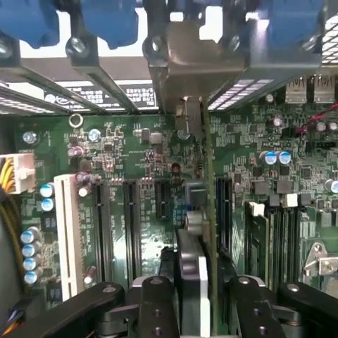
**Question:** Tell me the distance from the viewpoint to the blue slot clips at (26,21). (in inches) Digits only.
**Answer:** 2.4

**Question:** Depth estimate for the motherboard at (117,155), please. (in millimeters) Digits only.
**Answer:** 184

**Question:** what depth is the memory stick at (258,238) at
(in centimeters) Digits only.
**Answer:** 16.9

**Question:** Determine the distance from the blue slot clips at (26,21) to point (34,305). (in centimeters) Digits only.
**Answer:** 17.4

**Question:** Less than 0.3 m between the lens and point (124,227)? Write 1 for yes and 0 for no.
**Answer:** 1

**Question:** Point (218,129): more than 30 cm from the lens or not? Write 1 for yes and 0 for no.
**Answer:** 0

